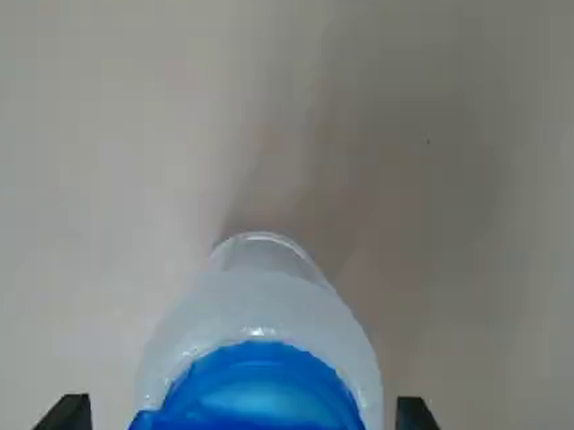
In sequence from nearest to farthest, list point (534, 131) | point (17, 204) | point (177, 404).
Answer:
point (177, 404) < point (17, 204) < point (534, 131)

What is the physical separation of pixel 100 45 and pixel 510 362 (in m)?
0.369

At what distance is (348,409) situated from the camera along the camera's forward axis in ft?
0.473

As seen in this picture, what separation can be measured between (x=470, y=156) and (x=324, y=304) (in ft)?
0.756

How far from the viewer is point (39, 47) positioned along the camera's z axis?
347 mm

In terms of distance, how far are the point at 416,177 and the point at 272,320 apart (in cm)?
23.5

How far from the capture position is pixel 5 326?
35.4 cm

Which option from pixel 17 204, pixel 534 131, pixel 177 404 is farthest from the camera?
pixel 534 131

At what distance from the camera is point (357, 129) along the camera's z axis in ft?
1.193

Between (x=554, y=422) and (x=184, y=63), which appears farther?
(x=554, y=422)

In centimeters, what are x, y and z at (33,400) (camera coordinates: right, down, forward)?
(-18.1, 13.3, 35.8)

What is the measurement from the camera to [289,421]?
136 mm

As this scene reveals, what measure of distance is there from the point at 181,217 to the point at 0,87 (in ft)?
0.493

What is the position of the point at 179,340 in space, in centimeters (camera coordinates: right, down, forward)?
(-3.4, 4.0, 16.3)

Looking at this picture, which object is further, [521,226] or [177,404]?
[521,226]

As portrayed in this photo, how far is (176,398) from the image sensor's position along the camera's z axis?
0.454 feet

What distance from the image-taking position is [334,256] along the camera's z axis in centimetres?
36.6

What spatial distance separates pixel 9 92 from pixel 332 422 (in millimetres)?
321

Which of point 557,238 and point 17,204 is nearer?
point 17,204

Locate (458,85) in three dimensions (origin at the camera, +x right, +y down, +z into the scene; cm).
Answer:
(12.0, -9.0, 36.7)

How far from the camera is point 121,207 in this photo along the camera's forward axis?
0.356 metres

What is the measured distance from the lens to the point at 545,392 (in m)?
0.385

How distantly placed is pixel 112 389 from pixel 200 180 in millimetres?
162
